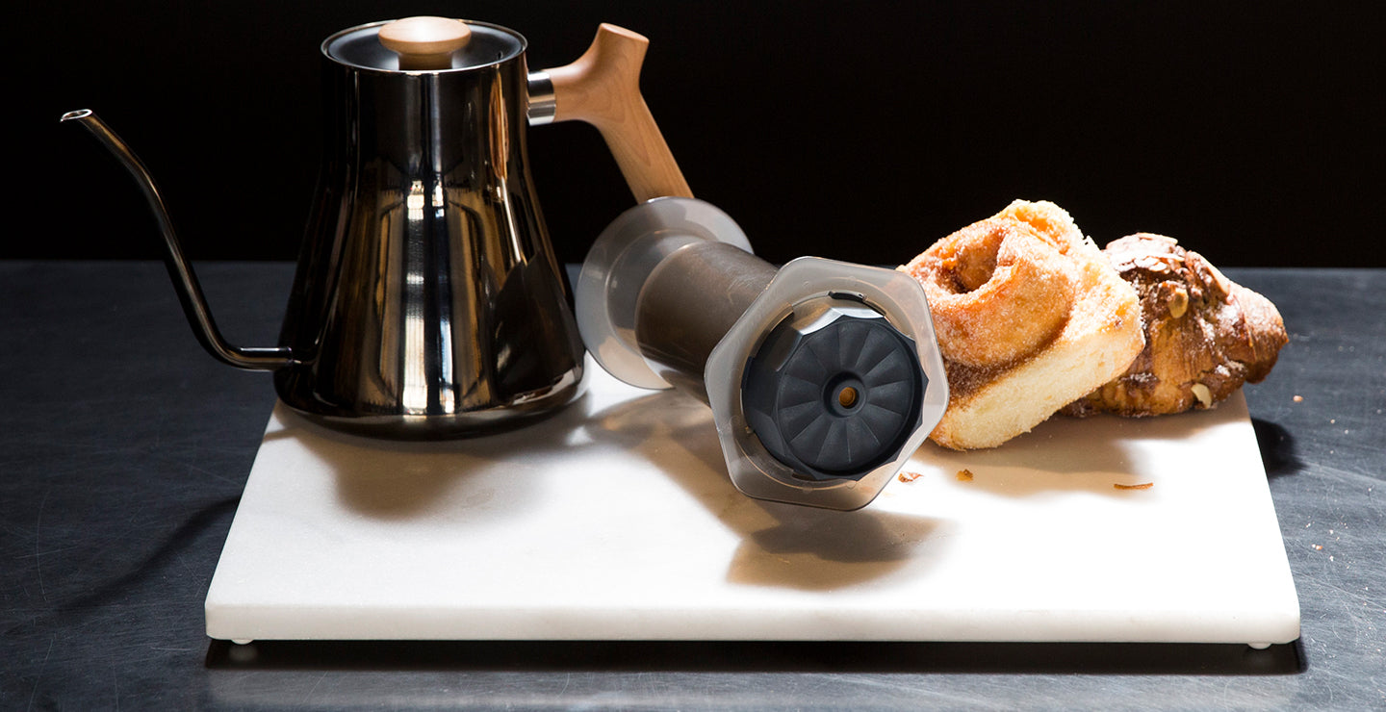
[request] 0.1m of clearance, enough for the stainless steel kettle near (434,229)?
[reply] No.
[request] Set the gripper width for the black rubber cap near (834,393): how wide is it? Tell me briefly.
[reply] 0.070m
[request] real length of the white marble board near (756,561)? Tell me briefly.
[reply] Maybe 0.454m.
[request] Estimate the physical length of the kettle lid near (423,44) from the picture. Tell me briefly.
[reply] Probably 0.094m.
